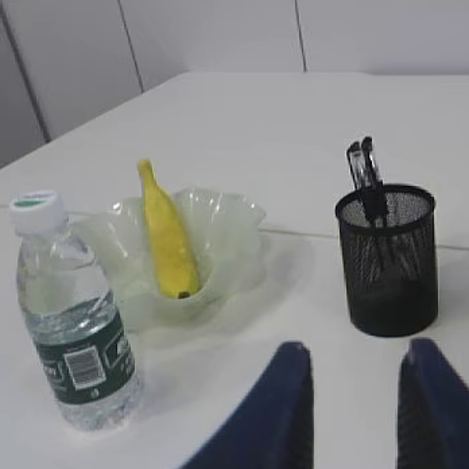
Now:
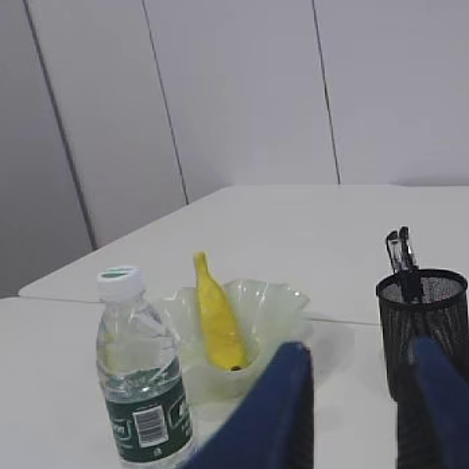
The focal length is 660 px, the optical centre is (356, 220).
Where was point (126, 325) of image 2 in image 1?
[47, 258]
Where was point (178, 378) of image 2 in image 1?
[114, 312]
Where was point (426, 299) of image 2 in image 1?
[391, 220]
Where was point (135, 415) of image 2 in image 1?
[66, 357]
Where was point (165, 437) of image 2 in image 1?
[102, 377]
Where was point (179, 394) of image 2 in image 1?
[116, 331]
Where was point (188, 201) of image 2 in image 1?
[142, 88]
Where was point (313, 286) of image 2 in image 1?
[273, 191]
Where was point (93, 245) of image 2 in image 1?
[44, 135]
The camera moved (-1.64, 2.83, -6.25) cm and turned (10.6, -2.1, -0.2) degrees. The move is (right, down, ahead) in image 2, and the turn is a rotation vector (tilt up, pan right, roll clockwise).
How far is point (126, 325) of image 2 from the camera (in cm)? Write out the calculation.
Match in image 1: (47, 258)
Lens distortion: small
With the camera's turn undone = (47, 258) rotated by (-10.6, 2.1, 0.2) degrees = (68, 381)
Parallax in x = 68 - 126 = -58 px
Pixels from centre = 68 - 356 = -288 px
Depth = (focal length · move right - pixels from centre · move ahead) / parallax = (660 · (-1.64) - (-288) · (-6.25)) / (-58) = (-1082.4 - 1800) / (-58) = -2882.4 / (-58) = 49.7 cm
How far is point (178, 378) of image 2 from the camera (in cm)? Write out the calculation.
Match in image 1: (114, 312)
Lens distortion: small
With the camera's turn undone = (114, 312) rotated by (-10.6, 2.1, 0.2) degrees = (131, 438)
Parallax in y = 438 - 378 = 60 px
Pixels from centre = 438 - 220 = 218 px
Depth = (focal length · move down - pixels from centre · move ahead) / parallax = (660 · 2.83 - 218 · (-6.25)) / 60 = (1867.8 - (-1362.5)) / 60 = 3230.3 / 60 = 53.8 cm
